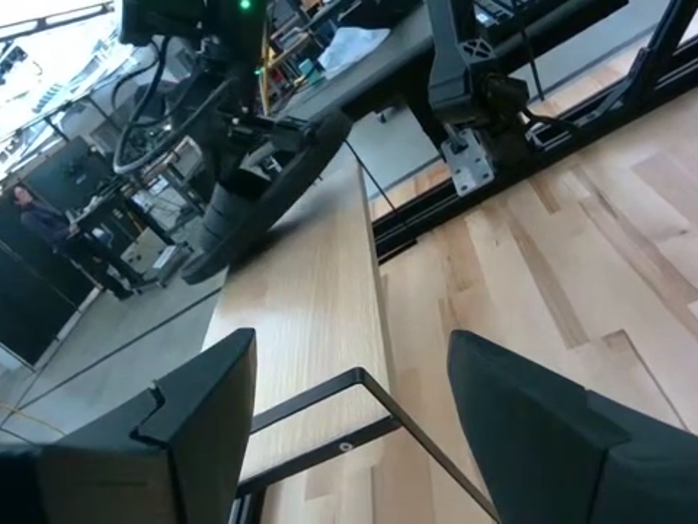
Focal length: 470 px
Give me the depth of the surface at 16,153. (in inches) 170.8 inches
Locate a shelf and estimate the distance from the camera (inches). 307,262, 17.8 inches
